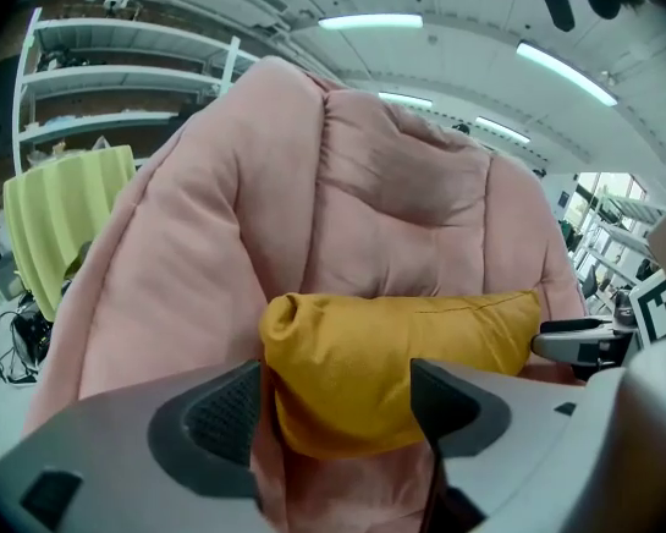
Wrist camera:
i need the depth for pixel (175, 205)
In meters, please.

0.101 meters

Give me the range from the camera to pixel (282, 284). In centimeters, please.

21.2 centimeters

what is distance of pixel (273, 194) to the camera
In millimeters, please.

173 millimeters

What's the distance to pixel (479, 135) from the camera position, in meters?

3.499 meters

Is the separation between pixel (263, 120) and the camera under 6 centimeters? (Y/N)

N

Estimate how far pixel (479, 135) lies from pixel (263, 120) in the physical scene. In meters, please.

6.191 meters

